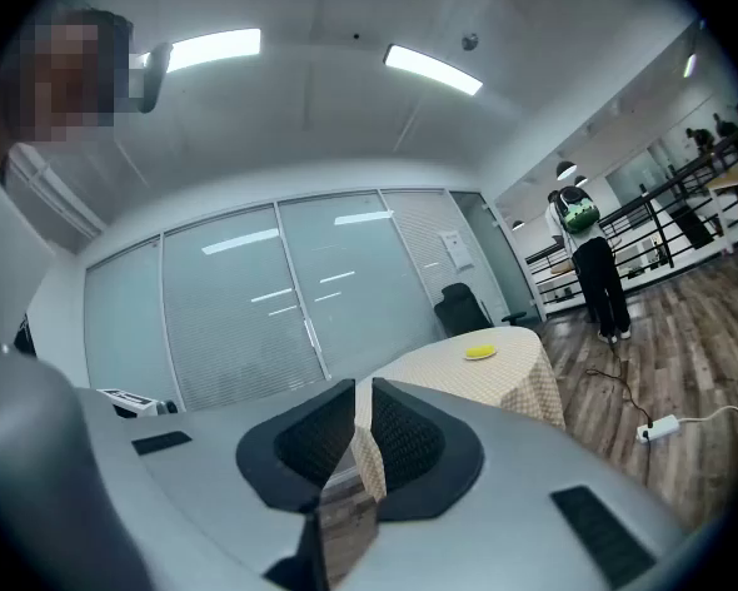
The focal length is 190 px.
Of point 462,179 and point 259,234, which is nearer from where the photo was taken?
point 259,234

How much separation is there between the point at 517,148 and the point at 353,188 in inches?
98.27

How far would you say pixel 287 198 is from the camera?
151.1 cm

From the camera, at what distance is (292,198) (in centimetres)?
152.7

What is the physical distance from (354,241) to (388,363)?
107.7 cm

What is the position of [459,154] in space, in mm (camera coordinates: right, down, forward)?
(1632, -2477, 2711)

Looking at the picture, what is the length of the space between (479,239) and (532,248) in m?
1.061

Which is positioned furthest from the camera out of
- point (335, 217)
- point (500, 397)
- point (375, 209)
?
point (375, 209)

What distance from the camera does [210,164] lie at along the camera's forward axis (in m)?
1.348

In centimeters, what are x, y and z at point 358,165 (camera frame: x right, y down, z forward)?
(-11.5, -149.2, 192.0)

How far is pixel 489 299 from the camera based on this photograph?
6.553 ft

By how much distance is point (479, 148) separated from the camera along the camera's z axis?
236.0cm

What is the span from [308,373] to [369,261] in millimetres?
1030

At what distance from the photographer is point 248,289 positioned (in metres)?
1.252

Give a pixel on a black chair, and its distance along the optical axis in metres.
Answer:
[465,308], 1.647 metres

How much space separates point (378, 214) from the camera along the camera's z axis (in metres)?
1.815

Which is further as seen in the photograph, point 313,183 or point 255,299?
point 313,183

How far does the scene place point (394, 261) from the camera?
172.3cm
